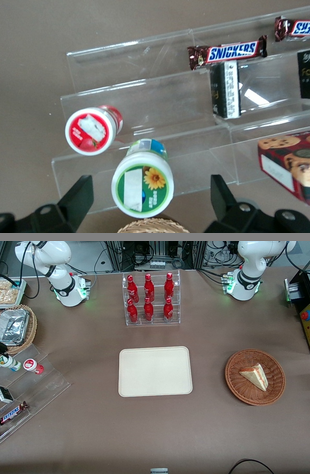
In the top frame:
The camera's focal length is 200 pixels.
The lateral and vertical move bringing the gripper in line with the green gum at (142, 184) is 1.0cm left and 1.4cm down.
The z-distance from the camera to the green gum at (142, 184) is 17.1cm.
